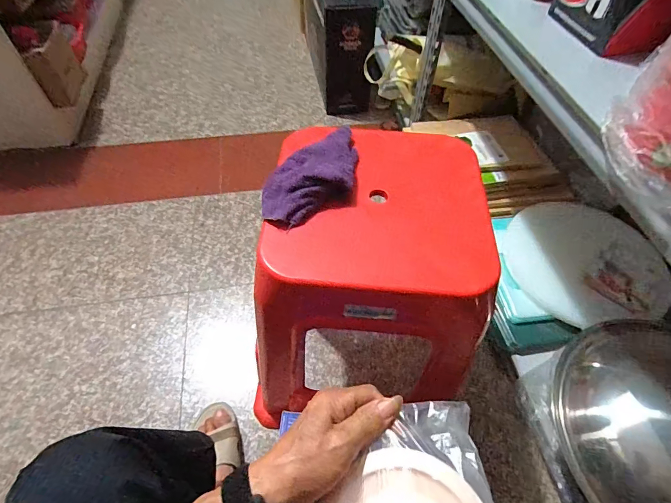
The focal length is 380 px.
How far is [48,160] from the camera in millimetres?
1327

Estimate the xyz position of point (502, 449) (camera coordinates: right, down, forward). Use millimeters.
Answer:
(349, 413, 794)

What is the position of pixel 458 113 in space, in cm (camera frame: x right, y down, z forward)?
(41.1, -45.8, 126.9)

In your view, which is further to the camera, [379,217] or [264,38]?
[264,38]

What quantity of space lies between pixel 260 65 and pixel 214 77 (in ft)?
0.674

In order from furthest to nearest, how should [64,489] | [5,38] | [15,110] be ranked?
[15,110] > [5,38] > [64,489]

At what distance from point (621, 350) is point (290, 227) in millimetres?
631

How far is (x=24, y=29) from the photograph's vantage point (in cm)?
113.2

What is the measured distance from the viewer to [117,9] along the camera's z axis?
1955mm

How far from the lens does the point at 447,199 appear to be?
530mm

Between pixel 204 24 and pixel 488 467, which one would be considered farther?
pixel 204 24

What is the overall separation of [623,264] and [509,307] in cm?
29.0

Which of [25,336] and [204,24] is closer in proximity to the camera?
[25,336]

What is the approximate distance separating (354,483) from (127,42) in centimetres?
196.4

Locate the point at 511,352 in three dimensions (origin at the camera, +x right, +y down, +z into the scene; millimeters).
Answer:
(388, 222, 839)

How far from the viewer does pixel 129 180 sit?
127.1 cm

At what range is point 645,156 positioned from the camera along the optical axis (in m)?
0.460

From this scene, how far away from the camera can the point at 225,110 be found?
1.457m

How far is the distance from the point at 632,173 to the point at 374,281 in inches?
13.60

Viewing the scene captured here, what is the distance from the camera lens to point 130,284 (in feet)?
3.271

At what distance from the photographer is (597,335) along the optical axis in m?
0.716

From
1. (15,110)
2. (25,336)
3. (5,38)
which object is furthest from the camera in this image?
(15,110)

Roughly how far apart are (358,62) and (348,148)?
90.3 cm
